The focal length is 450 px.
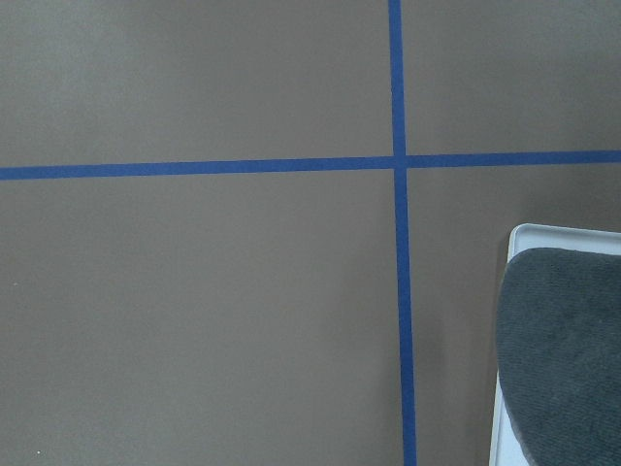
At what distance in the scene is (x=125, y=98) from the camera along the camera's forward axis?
364 mm

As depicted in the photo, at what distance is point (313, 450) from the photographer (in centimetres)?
34.9

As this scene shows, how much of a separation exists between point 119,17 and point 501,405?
431 millimetres

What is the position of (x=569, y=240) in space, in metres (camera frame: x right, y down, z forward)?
(0.201, 0.004, 0.350)

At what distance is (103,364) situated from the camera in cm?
35.4

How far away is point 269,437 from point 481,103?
0.312 metres

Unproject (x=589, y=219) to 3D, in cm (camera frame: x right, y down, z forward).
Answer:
(22.0, -1.2, 35.5)

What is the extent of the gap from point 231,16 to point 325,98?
102mm

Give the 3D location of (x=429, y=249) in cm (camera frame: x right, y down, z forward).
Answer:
(9.3, 1.1, 35.5)

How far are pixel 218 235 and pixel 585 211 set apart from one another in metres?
0.290

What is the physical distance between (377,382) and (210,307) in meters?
0.144

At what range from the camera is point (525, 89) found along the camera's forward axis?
360mm

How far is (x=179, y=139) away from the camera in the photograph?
362 mm

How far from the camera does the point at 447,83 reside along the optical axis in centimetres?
36.1

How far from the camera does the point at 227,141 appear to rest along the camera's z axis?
36.2 centimetres

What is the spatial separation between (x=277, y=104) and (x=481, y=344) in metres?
0.248

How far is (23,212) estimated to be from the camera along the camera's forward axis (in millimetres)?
361

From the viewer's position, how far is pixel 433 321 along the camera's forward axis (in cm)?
35.2
